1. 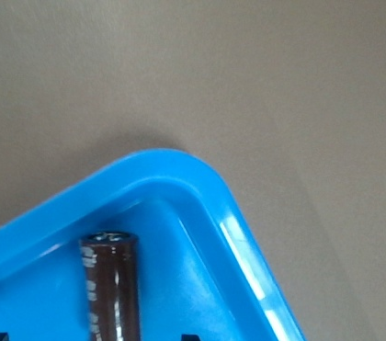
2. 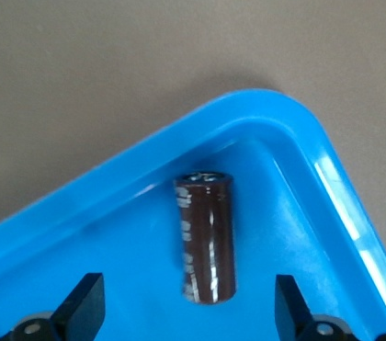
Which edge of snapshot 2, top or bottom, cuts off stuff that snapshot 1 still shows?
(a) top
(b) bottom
(a) top

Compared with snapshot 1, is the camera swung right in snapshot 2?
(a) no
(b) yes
(a) no

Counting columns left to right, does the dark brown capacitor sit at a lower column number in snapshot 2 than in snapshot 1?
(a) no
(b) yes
(a) no

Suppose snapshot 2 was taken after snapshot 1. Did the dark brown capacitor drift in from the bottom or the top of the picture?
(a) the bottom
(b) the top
(a) the bottom

